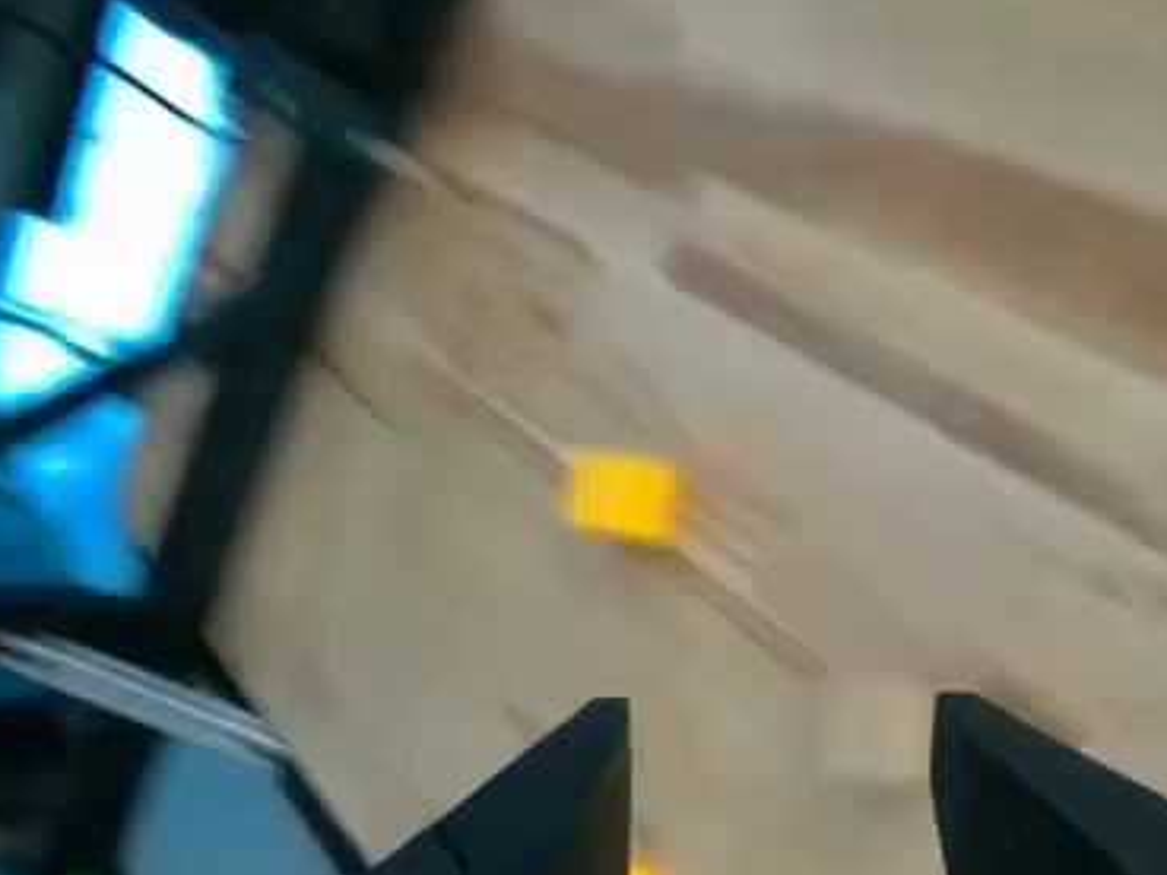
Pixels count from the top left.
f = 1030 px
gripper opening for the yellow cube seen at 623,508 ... 45 mm
